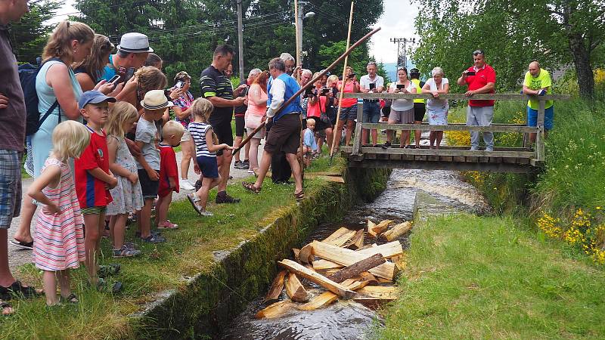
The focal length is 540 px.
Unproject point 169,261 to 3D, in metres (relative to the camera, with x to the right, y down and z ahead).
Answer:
(-1.11, 0.77, 4.54)

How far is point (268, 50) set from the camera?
45.3 m

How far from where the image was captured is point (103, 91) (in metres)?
4.36

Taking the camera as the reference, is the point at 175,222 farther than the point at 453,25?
No

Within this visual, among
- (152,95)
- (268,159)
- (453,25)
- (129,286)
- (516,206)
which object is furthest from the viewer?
(453,25)

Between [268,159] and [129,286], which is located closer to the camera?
[129,286]

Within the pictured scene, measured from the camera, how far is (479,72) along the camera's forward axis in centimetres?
948

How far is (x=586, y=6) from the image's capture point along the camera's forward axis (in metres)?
11.2

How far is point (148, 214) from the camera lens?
5.06m

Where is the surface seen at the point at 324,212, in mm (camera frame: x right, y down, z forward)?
(343, 680, 8609)

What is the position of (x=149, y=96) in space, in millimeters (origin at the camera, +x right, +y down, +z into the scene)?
(-1449, -698, 5117)

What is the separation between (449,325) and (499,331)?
0.36 metres

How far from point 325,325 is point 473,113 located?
5952 millimetres

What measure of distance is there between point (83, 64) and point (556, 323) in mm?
4235

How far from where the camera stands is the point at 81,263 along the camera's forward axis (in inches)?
160

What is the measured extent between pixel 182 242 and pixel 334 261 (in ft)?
7.23

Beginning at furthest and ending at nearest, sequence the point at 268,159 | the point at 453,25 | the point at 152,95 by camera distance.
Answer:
the point at 453,25
the point at 268,159
the point at 152,95

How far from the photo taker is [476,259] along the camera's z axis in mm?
5242

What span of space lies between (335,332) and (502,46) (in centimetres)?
1045

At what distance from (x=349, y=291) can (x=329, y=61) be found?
39178 mm

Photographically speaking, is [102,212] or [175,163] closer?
[102,212]

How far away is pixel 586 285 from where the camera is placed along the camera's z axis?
446 centimetres

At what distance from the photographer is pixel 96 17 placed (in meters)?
37.4
